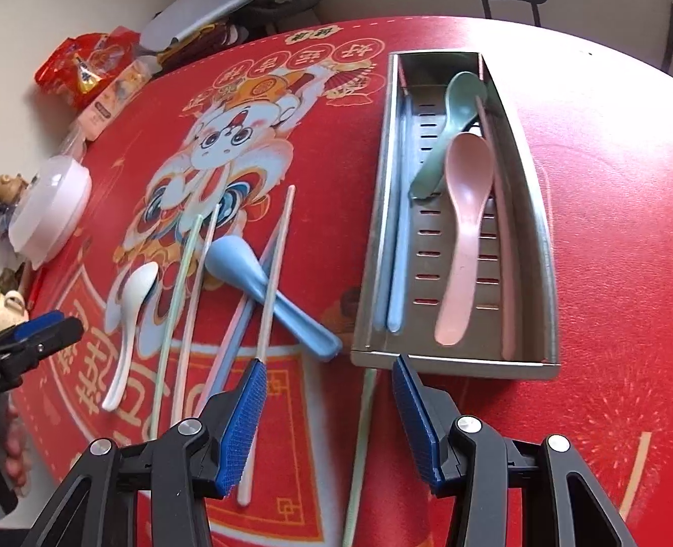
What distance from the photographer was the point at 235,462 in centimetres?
7.1

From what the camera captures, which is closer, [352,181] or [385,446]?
[385,446]

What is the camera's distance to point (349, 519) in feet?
0.44

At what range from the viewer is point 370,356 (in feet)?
0.45

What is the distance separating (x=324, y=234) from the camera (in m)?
0.23

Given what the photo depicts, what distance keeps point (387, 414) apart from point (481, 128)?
0.744 ft

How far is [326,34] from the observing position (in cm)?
40.4

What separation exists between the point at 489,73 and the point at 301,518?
0.36 metres

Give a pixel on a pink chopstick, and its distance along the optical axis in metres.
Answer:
[504,238], 0.181 metres

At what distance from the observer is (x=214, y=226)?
10.26 inches

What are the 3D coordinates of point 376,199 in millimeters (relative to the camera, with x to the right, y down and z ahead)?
(23, -42, 172)

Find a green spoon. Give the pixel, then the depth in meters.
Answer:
(453, 117), 0.218 meters

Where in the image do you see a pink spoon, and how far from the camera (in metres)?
(466, 208), 0.183 metres

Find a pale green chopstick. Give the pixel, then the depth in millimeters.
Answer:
(361,436), 156 millimeters

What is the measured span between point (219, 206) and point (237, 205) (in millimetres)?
22

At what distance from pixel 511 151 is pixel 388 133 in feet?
0.29

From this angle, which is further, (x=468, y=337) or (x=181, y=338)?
(x=181, y=338)

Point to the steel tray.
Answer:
(453, 360)

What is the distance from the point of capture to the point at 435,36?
12.71 inches

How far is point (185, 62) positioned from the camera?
66.6cm

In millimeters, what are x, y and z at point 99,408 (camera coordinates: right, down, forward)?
(-236, 130, 222)

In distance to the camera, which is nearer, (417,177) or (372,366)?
(372,366)
